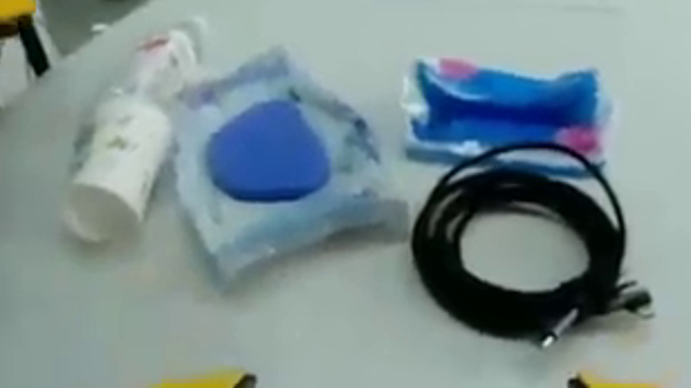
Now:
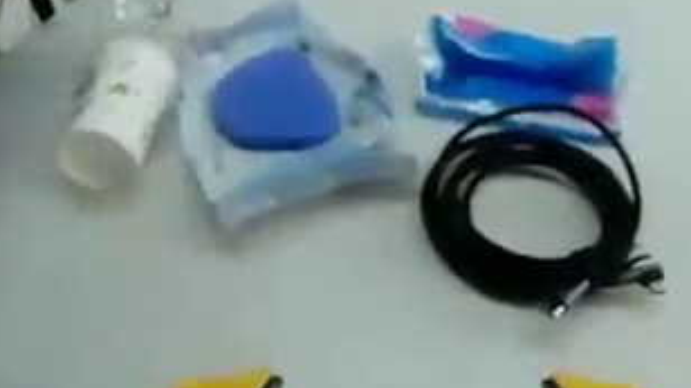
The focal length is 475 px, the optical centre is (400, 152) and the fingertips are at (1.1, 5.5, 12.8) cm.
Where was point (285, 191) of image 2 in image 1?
[282, 239]
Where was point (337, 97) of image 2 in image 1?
[328, 145]
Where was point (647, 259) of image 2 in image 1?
[633, 285]
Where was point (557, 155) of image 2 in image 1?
[543, 191]
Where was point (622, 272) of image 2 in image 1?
[610, 299]
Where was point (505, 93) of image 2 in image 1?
[490, 132]
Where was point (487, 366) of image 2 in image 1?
out of view
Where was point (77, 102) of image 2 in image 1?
[76, 156]
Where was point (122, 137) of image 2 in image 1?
[122, 192]
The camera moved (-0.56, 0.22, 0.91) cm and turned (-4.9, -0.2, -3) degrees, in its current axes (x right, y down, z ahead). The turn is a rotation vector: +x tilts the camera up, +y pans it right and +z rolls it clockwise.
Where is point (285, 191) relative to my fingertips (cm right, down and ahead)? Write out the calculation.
Same point in image 1: (282, 239)
Lens distortion: small
Without the rotation = (282, 239) rotated by (4.9, 0.2, 3) degrees = (282, 191)
Parallax in x = 282 - 285 = -3 px, too small to triangulate
Estimated depth ~ 22.5 cm
Right of the camera ~ -5.6 cm
Down from the camera ~ 1.9 cm
From the fingertips = (right, down, depth) - fingertips = (-5.6, 1.9, 22.5) - (1.1, 5.5, 12.8) = (-6.7, -3.6, 9.7) cm
Between the fingers? no
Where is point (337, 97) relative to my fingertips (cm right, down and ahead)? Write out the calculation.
Same point in image 1: (328, 145)
Lens distortion: small
Without the rotation = (328, 145) rotated by (4.9, 0.2, 3) degrees = (331, 101)
Parallax in x = 331 - 337 = -6 px, too small to triangulate
Estimated depth ~ 29.6 cm
Right of the camera = (x - centre x) * depth / focal length = (337 - 400) * 29.6 / 475 = -3.9 cm
Down from the camera = (y - centre y) * depth / focal length = (97 - 152) * 29.6 / 475 = -3.4 cm
From the fingertips = (right, down, depth) - fingertips = (-3.9, -3.4, 29.6) - (1.1, 5.5, 12.8) = (-5.0, -8.9, 16.8) cm
Between the fingers? no
